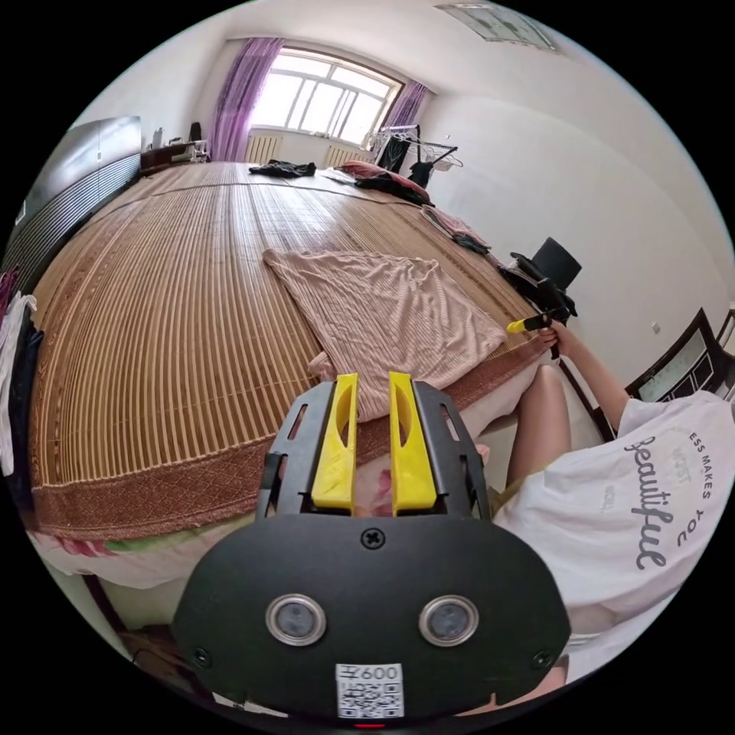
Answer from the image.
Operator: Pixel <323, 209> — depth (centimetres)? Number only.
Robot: 78.0
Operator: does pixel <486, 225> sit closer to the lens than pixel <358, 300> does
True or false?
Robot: False.
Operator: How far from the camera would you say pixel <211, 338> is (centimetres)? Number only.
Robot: 29.9
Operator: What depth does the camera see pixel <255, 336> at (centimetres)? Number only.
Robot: 33.4
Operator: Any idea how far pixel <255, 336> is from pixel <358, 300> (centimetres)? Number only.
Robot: 24.0
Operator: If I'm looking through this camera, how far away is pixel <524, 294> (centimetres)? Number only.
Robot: 106.9
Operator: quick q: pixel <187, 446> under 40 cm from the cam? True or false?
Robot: True.
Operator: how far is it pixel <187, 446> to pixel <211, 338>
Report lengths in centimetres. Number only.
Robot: 18.1
